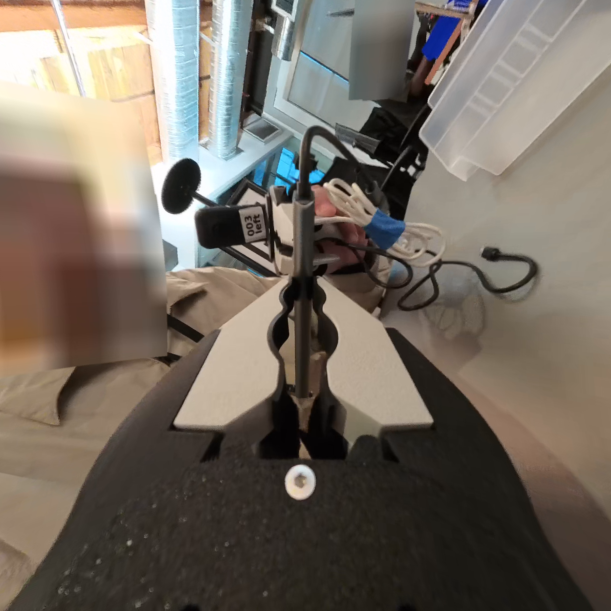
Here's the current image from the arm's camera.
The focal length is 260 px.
Input: Tell me how far into the scene the hub seen at (x=302, y=238) sits, measured from the camera.
Output: About 4.8 inches
Input: How far off is pixel (x=68, y=411) from whoever took this picture?
Output: About 11.4 inches
Input: i need the depth for pixel (x=481, y=320)
Output: About 7.5 inches
Input: Guess how far pixel (x=21, y=484) is from the lens.
Output: About 9.4 inches
Input: Need to know the nearer one: pixel (x=315, y=27) or pixel (x=547, y=258).
Output: Pixel (x=547, y=258)
